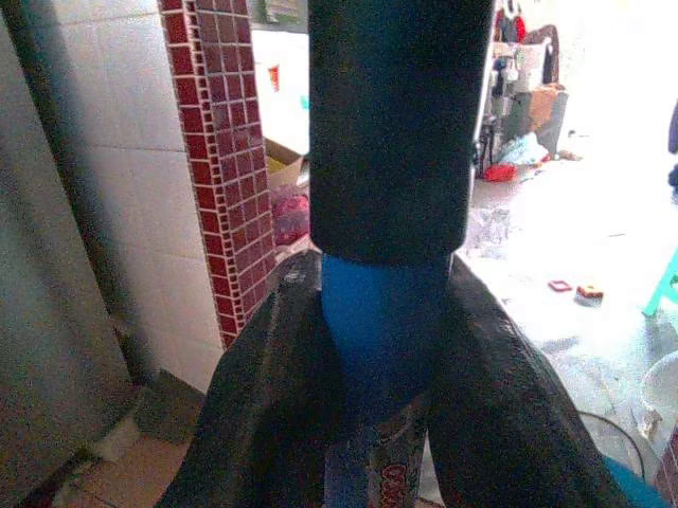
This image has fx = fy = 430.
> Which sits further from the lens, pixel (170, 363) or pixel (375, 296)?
pixel (170, 363)
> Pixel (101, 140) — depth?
84.5 cm
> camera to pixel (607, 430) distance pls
94.5 cm
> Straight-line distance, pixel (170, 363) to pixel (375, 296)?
109.7 cm
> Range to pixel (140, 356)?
103.0 cm
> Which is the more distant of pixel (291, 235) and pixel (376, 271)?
pixel (291, 235)
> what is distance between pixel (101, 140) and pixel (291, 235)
46.9 cm
